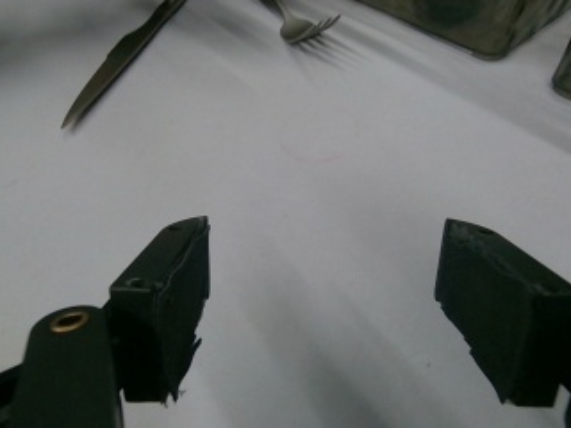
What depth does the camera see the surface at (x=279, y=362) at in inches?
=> ~5.1 inches
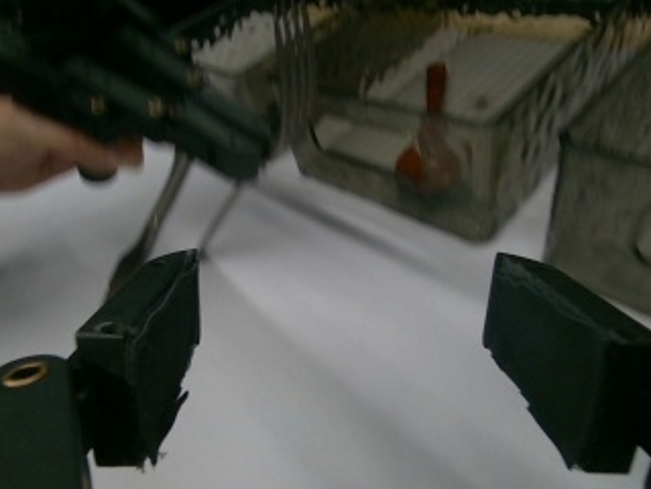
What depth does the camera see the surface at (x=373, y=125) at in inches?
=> ~9.2 inches
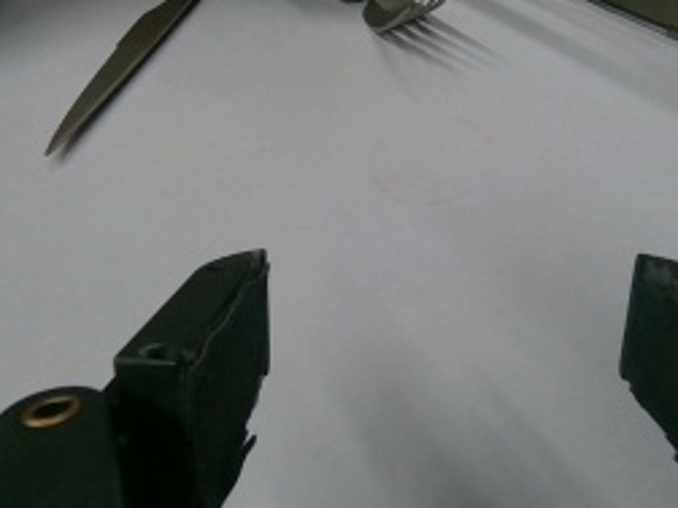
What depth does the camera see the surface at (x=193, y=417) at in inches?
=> ~2.7 inches
